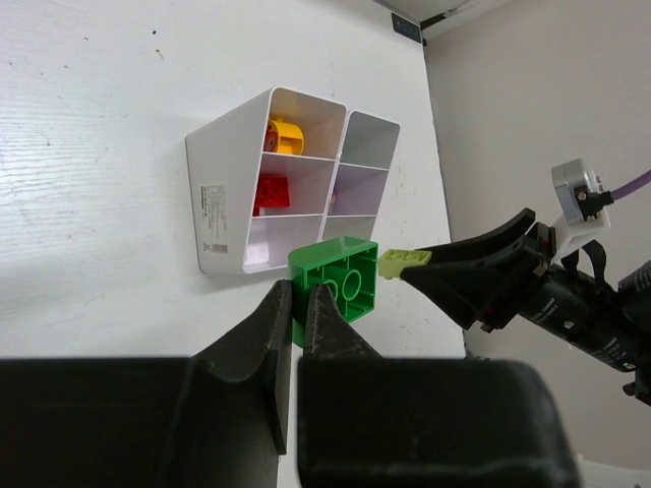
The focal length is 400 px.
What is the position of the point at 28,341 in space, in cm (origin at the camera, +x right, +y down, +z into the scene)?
(-21.3, 6.9, 29.1)

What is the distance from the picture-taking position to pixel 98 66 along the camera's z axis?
1.112ft

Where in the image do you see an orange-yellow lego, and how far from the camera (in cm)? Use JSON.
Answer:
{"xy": [285, 134], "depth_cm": 36.3}

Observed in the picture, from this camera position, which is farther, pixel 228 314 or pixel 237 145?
pixel 228 314

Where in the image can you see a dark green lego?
(336, 283)

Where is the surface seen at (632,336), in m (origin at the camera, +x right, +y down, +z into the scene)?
(0.251, 0.070, 0.315)

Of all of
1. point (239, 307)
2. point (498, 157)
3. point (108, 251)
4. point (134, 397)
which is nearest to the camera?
point (134, 397)

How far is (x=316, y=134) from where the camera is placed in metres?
0.399

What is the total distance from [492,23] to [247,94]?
619 millimetres

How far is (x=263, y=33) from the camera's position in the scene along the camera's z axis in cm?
48.3

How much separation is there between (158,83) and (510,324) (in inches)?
32.96

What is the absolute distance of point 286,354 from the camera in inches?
3.27

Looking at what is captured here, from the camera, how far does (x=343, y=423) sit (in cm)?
3.1

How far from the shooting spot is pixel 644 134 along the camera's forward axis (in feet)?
2.218

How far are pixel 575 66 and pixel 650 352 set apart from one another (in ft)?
2.029

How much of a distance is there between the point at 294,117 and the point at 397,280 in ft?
1.221

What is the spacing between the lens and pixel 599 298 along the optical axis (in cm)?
32.3

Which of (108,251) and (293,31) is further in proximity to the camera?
(293,31)

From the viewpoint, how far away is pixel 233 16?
451 millimetres
